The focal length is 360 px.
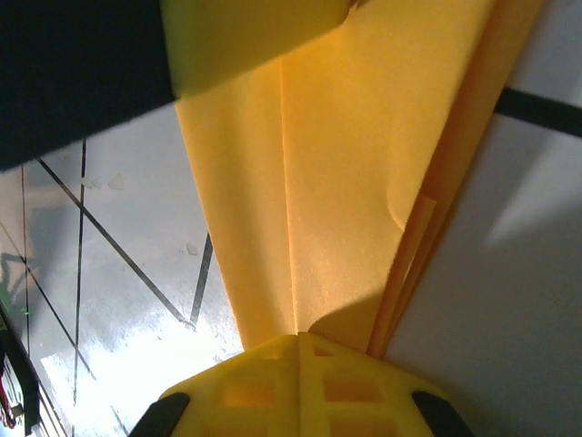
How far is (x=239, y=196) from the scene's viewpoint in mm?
101

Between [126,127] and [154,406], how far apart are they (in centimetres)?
11.2

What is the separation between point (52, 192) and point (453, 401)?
0.228 meters

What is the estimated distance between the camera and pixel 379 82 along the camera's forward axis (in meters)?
0.065

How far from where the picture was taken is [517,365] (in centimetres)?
6.2

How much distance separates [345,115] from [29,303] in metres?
0.322

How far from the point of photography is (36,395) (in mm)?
319

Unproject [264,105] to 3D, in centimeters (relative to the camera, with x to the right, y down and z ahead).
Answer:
(-0.6, -2.9, 8.8)

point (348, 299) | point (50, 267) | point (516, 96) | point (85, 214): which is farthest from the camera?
point (50, 267)

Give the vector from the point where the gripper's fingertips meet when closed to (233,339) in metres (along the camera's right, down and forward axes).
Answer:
(-0.020, 0.003, 0.022)

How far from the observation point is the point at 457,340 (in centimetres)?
6.8

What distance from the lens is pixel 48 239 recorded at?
22.7 centimetres

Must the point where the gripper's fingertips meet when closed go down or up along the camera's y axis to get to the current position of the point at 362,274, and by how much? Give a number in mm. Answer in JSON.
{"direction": "up", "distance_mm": 23}

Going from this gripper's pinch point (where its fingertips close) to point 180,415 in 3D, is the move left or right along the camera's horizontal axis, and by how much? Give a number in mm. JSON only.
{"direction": "left", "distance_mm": 20}

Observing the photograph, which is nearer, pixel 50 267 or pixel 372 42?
pixel 372 42

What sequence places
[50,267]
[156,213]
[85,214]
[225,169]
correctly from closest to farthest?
[225,169] → [156,213] → [85,214] → [50,267]

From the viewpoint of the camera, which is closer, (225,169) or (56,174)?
(225,169)

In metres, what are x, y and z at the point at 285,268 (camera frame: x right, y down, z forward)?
(-0.001, 0.012, 0.094)

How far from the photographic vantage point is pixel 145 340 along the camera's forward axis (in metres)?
0.157

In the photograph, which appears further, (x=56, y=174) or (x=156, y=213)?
(x=56, y=174)

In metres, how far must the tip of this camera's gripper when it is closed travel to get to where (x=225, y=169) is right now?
0.054

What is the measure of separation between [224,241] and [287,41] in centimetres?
6.3

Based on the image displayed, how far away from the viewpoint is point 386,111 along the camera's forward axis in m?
0.066

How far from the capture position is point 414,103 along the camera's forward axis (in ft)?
0.205

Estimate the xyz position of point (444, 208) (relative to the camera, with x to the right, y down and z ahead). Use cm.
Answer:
(2.8, -0.2, 6.5)

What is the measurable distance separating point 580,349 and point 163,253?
123 millimetres
